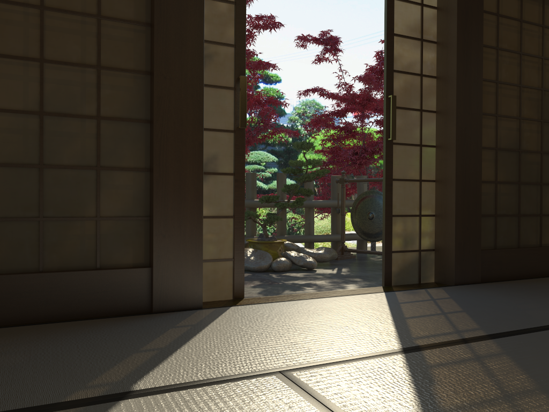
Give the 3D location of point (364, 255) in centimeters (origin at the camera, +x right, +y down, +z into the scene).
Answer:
(115, 63, 610)

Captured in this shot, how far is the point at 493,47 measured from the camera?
3.53 m

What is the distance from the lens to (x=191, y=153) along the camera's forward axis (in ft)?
8.10

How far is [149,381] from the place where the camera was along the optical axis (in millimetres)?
1472

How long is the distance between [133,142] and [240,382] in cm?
144

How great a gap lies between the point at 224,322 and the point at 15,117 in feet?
4.46

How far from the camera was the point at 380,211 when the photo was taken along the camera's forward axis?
529cm

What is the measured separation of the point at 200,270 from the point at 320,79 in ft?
26.2

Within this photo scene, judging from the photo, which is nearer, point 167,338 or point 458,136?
point 167,338

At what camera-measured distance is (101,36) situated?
2.36 meters

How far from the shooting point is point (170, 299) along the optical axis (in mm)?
2430

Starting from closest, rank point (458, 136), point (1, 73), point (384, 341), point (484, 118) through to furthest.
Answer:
point (384, 341) < point (1, 73) < point (458, 136) < point (484, 118)

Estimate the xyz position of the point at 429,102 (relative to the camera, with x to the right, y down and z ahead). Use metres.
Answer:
(1.12, -0.75, 3.42)

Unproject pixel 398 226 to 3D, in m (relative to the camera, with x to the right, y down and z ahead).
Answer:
(0.86, 0.14, 3.31)

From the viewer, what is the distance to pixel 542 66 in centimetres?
377

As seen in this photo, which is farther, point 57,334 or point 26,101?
point 26,101

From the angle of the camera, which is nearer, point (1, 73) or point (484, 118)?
point (1, 73)

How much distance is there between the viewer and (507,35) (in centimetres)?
360

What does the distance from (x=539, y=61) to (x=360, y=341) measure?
3.05 metres

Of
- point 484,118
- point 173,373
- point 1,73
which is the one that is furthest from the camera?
point 484,118

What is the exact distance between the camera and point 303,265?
15.1 feet

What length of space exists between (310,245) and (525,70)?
313 cm

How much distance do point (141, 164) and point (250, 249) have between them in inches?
96.9
